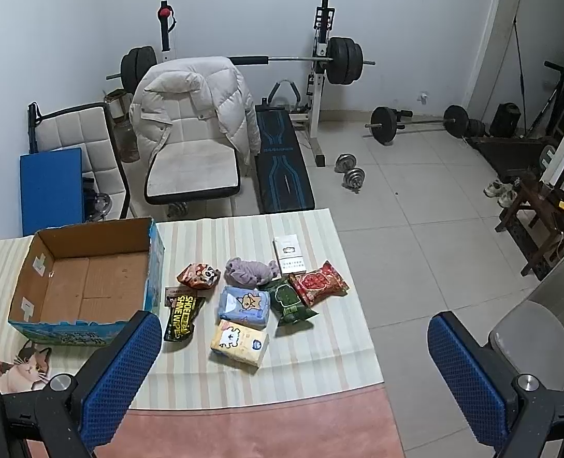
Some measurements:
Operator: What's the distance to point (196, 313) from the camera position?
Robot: Approx. 0.62 meters.
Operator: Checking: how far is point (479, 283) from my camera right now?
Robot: Approx. 1.48 meters.
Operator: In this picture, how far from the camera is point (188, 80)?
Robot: Approx. 1.31 meters.
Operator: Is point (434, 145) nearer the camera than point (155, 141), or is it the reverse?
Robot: Point (155, 141).
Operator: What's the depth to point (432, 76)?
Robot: Approx. 2.27 meters.
